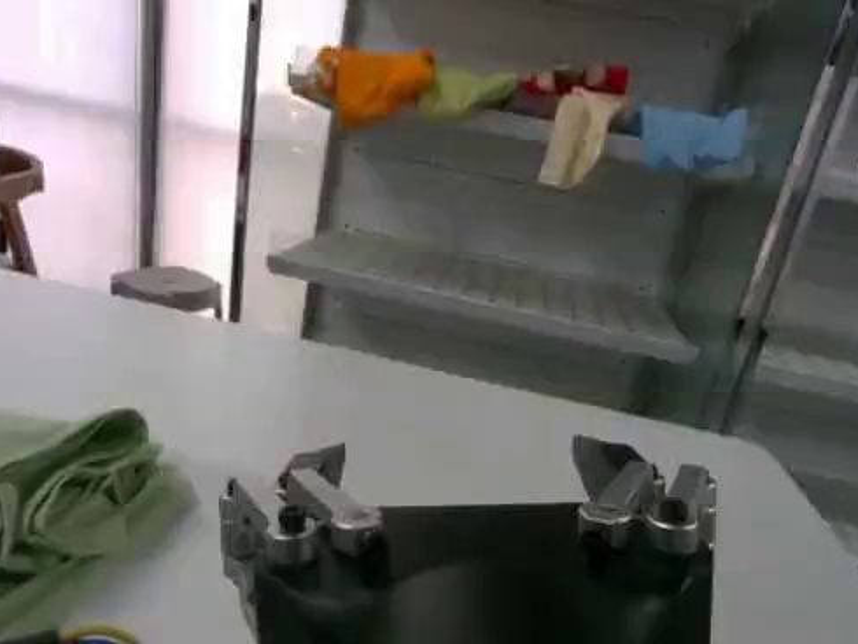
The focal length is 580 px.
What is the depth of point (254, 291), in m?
1.420
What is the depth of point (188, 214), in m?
1.865
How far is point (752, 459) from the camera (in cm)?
59.4
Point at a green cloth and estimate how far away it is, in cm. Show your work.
Position in the image: (464, 93)
Endpoints: (424, 92), (513, 92)
Size in the image = 513 - 424 = 89 px
Physical size ≈ 16.6 cm
Distance from the camera = focal length * physical size / size in the image = 580 * 16.6 / 89 = 108.2 cm
